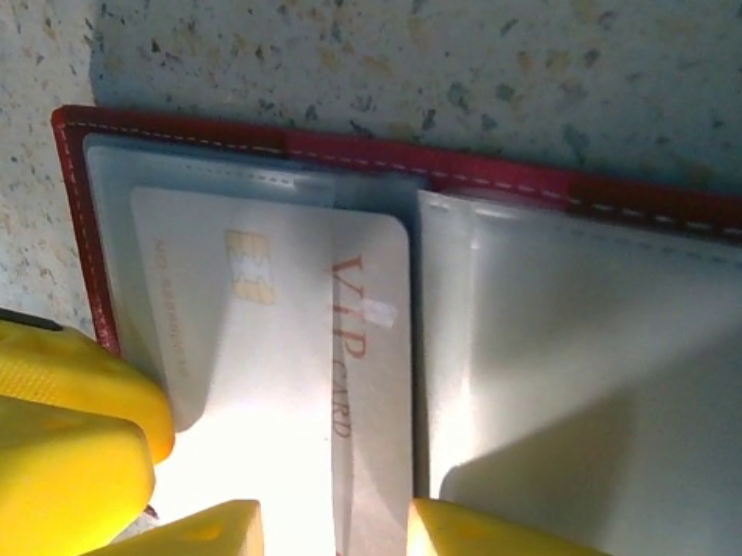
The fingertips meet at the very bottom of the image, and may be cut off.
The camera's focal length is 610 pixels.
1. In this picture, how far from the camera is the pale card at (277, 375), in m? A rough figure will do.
The camera is 0.10 m from the pale card at (277, 375).
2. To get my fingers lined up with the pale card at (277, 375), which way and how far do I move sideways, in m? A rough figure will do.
About 0.01 m left.
